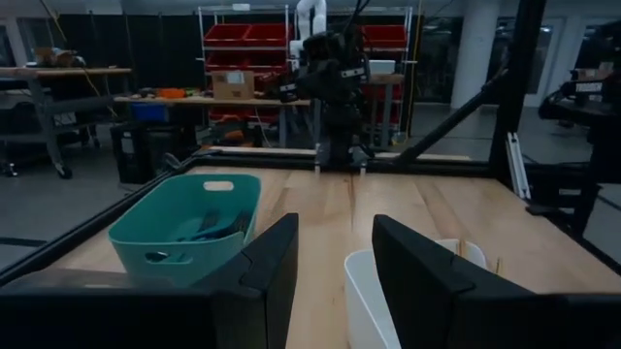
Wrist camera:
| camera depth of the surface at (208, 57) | 401 cm |
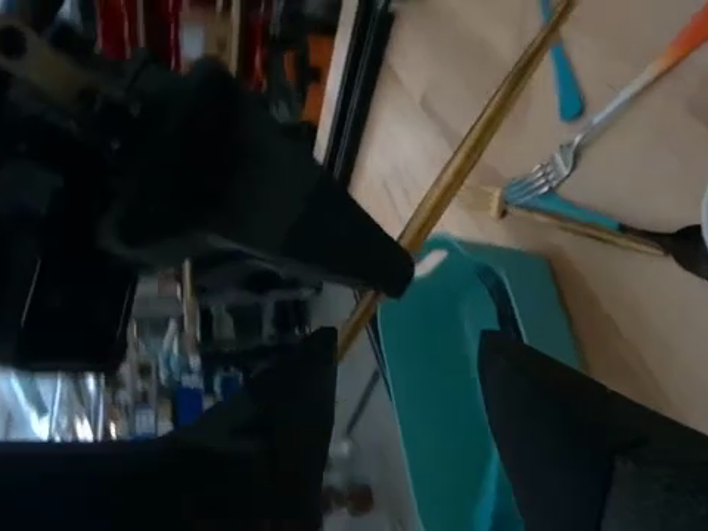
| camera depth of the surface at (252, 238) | 13 cm |
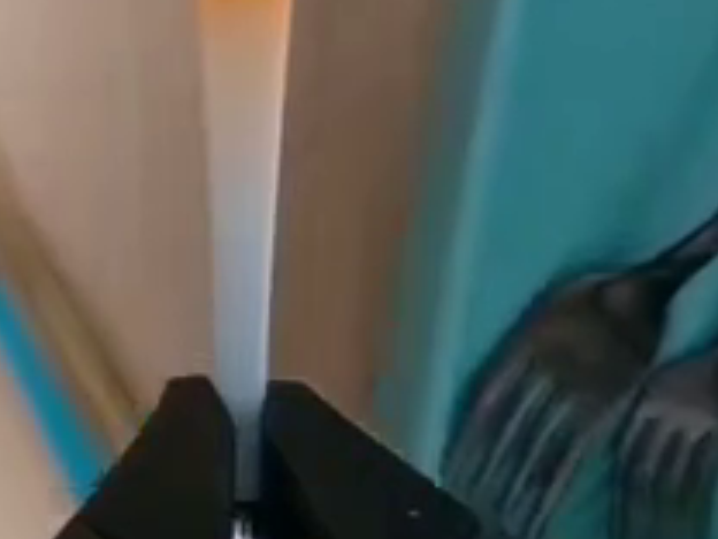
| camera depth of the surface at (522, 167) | 21 cm |
